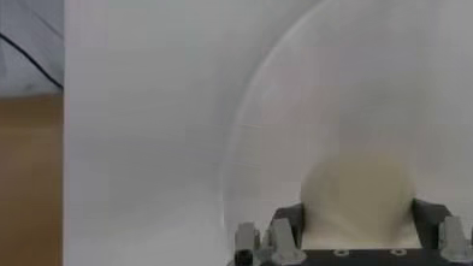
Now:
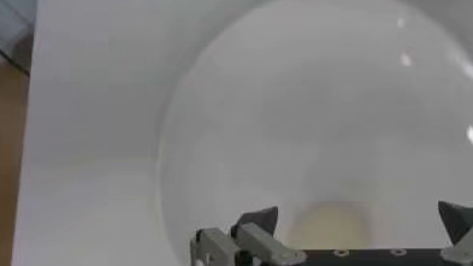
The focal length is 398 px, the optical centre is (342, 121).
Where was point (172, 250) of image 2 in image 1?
out of view
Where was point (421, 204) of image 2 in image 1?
out of view
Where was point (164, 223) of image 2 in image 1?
out of view
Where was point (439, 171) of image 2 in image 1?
out of view
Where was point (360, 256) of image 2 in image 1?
on the gripper
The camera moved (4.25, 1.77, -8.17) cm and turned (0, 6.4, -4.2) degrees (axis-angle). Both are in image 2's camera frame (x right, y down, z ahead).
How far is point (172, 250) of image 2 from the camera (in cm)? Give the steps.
Match in image 1: out of view, so can't triangulate
Depth ≈ 32.9 cm
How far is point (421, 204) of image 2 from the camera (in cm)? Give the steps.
Match in image 1: out of view, so can't triangulate
Depth ≈ 39.0 cm
